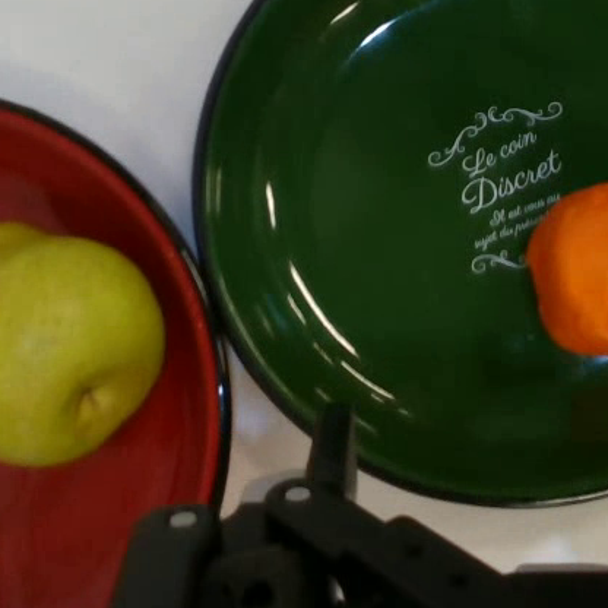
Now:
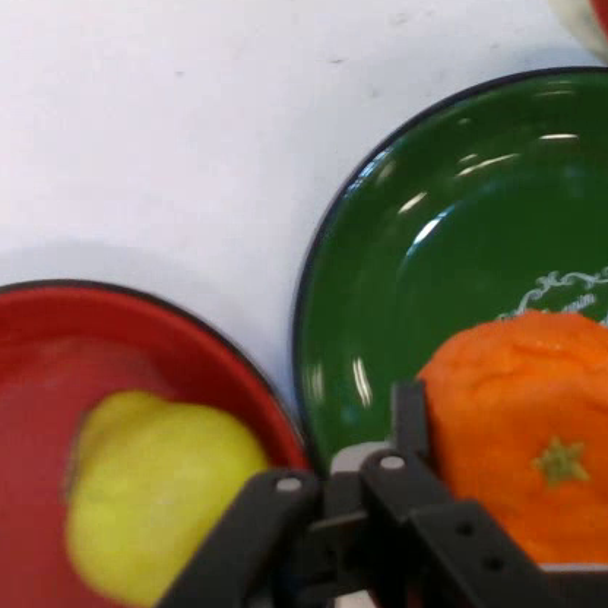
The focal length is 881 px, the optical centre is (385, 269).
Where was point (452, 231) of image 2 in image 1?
[381, 55]
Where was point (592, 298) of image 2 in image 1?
[533, 138]
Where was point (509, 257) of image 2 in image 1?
[444, 88]
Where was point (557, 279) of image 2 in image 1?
[496, 115]
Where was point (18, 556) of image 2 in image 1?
out of view
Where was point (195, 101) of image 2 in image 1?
out of view
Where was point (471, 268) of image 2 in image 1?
[401, 98]
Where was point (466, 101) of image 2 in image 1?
out of view
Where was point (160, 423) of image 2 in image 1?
[33, 254]
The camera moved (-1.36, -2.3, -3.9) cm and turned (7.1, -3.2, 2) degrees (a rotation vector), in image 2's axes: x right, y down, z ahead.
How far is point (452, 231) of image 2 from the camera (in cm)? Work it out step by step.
In image 1: (381, 55)
Lens distortion: small
Without the rotation = (381, 55) rotated by (-7.1, 3.2, -2) degrees = (424, 167)
Shift in y = 167 - 231 = -64 px
Pixels from centre = 167 - 269 = -102 px
Depth = (focal length * move down - pixels from centre * move ahead) / shift = (881 * (-2.3) - (-102) * (-3.9)) / (-64) = (-2026.3 - 397.8) / (-64) = -2424.1 / (-64) = 37.9 cm
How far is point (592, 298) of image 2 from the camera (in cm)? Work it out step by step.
In image 1: (533, 138)
Lens distortion: small
Without the rotation = (533, 138) rotated by (-7.1, 3.2, -2) degrees = (579, 241)
Shift in y = 241 - 298 = -57 px
Pixels from centre = 241 - 269 = -28 px
Depth = (focal length * move down - pixels from centre * move ahead) / shift = (881 * (-2.3) - (-28) * (-3.9)) / (-57) = (-2026.3 - 109.2) / (-57) = -2135.5 / (-57) = 37.5 cm
